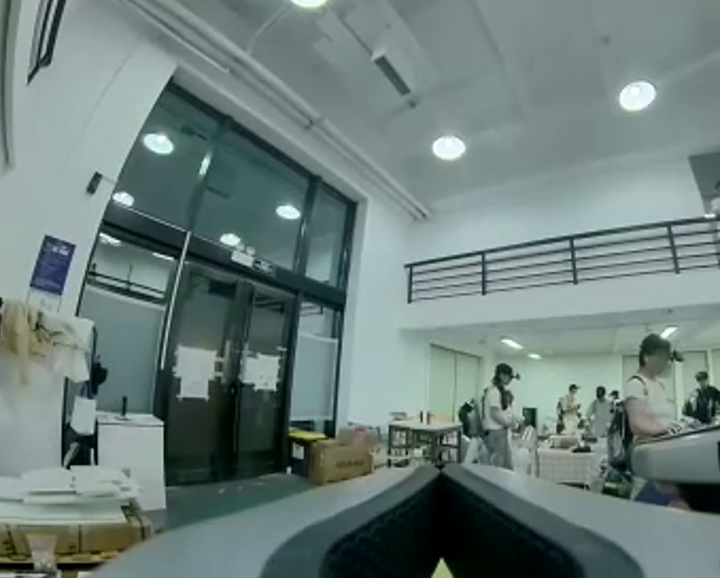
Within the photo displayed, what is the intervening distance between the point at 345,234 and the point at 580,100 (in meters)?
4.217

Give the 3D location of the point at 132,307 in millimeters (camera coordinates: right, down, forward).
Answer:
(-2297, 145, 3035)

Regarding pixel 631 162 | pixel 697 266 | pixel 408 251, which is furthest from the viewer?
pixel 408 251

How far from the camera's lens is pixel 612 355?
5.531 m

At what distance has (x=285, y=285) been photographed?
4393 mm

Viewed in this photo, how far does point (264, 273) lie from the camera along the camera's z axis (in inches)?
162.74

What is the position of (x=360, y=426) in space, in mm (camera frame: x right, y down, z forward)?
(-47, 1900, 4261)

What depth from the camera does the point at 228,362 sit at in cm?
367.5

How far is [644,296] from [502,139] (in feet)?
10.493

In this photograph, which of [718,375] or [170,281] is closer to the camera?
[170,281]

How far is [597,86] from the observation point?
3235 millimetres

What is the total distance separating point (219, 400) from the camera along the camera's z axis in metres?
3.505

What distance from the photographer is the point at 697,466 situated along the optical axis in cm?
10.6

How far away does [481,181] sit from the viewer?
542.6 cm

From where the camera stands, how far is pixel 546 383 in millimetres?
6276

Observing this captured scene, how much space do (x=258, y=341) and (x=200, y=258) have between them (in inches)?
47.10

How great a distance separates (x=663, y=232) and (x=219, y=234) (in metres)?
5.990

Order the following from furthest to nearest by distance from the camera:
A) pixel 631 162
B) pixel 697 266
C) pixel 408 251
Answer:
pixel 408 251
pixel 631 162
pixel 697 266

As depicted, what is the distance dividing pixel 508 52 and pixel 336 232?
3.666 metres

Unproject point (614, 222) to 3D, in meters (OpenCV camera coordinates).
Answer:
(3.744, -1.099, 3.826)

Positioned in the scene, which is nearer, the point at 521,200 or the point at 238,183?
the point at 238,183

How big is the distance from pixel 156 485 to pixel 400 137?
541.8 centimetres
